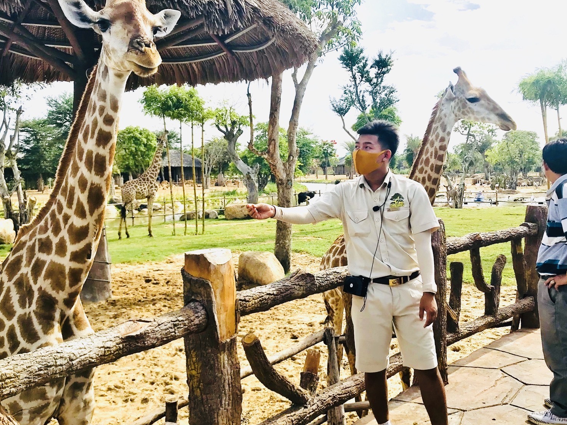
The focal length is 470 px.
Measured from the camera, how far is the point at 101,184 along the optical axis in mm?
2879

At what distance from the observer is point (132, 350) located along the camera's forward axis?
1.82 m

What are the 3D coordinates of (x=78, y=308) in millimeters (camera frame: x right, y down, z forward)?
(-1239, 581, 2876)

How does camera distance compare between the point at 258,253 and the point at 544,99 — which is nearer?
the point at 258,253

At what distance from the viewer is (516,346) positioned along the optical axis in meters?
4.01

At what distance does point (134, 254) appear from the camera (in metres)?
12.1

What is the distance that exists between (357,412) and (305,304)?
3669 millimetres

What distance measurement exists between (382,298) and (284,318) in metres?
4.89

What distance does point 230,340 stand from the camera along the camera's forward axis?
2057 mm

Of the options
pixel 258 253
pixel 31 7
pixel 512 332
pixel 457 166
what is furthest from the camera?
pixel 457 166

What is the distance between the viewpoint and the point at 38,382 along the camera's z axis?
5.12ft

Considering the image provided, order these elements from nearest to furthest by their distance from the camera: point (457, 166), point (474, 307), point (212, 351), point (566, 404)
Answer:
point (212, 351) < point (566, 404) < point (474, 307) < point (457, 166)

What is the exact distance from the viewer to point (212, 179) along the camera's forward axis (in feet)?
185

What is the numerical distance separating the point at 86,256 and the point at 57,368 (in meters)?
1.27

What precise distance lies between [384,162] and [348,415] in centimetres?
305

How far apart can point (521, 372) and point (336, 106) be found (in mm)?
33255

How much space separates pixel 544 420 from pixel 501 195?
36713mm

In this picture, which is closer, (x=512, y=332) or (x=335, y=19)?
(x=512, y=332)

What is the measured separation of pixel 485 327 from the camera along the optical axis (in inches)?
158

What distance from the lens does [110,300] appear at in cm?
775

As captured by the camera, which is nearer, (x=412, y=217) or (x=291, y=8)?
(x=412, y=217)

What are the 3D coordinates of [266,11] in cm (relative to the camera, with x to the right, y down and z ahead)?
(-24, -280, 660)

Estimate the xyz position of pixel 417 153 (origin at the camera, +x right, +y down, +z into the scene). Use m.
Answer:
(1.38, -0.60, 4.84)
